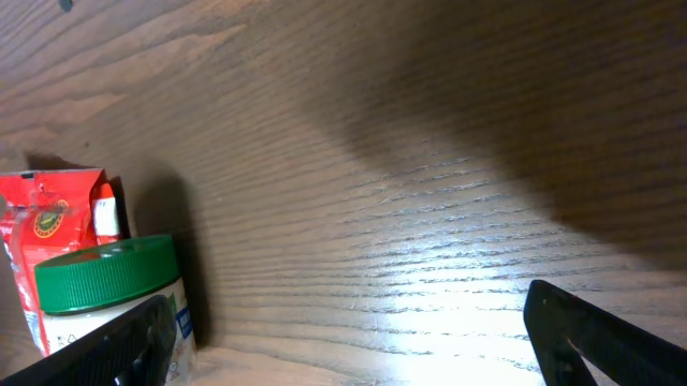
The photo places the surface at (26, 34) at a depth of 10.2 inches.
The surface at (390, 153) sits 5.7 inches from the camera.
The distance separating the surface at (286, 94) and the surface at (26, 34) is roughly 9.5 inches.
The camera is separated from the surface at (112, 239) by 8.9 inches.
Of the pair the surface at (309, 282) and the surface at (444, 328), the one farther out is the surface at (309, 282).
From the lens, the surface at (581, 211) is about 4.6 inches away.
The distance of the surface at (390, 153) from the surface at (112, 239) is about 7.7 inches.
